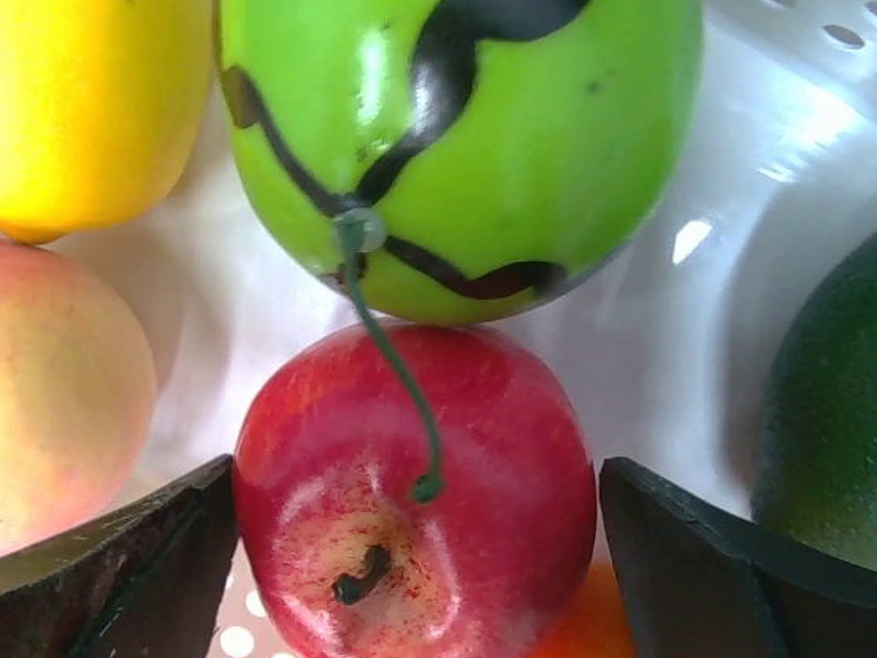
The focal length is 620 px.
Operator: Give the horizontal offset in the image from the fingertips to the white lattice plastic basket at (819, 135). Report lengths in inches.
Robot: 4 in to the right, roughly.
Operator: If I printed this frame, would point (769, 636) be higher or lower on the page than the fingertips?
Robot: In the frame, point (769, 636) appears lower than the fingertips.
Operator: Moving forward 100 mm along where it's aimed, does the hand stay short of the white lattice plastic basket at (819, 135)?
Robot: no
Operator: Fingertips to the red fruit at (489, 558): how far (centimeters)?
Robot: Roughly 4 cm.
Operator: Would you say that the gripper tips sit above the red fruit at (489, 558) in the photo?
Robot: Yes.
